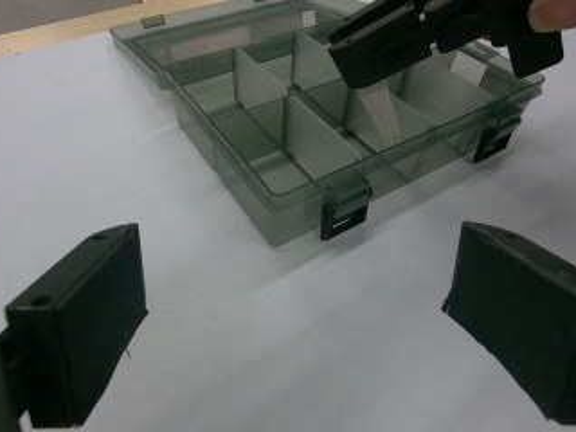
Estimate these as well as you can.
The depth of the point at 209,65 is 24.4 cm.
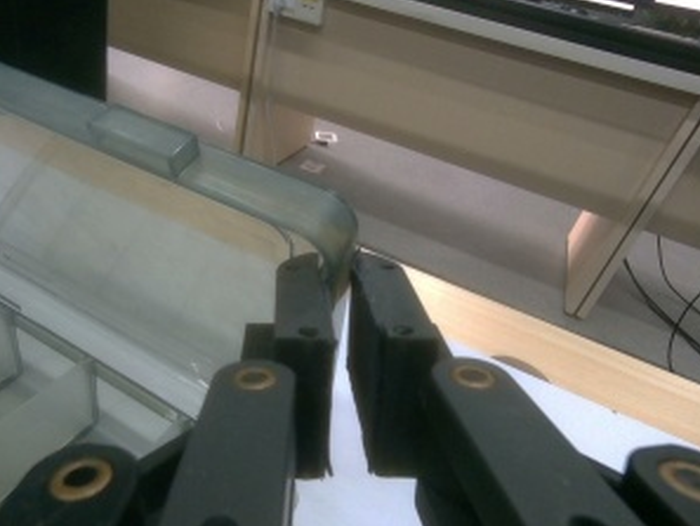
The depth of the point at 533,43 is 127.0 cm.
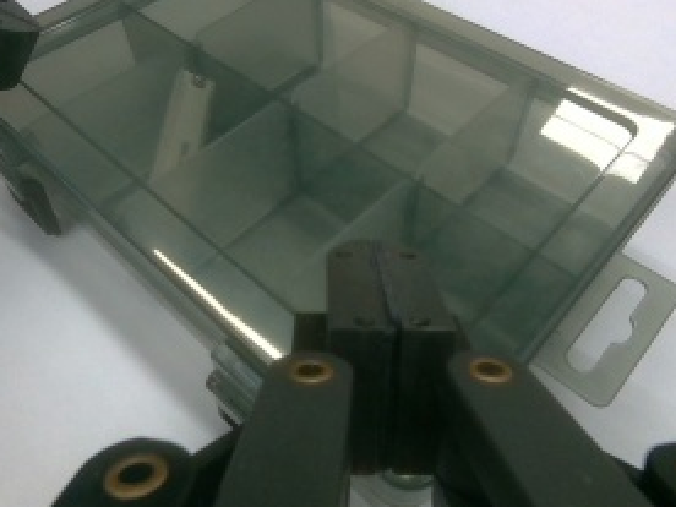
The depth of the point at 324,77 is 17.5 cm.
